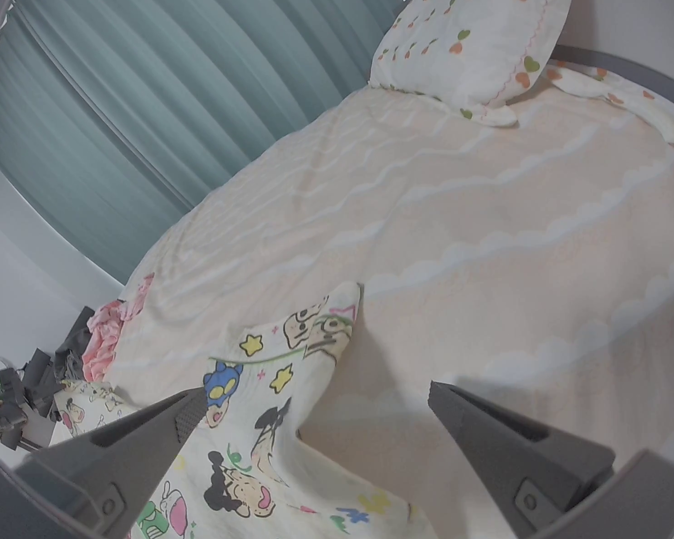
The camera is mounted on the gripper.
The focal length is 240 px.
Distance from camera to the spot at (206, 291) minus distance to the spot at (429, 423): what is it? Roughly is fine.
By about 23 cm.

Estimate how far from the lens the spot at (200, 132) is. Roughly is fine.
The depth is 106 cm.

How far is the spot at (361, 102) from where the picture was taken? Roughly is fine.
59 cm or so.

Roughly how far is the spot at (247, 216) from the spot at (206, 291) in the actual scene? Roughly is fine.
19 cm

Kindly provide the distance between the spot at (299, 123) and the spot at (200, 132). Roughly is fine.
Estimated: 56 cm.

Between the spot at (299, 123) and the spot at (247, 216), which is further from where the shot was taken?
the spot at (299, 123)

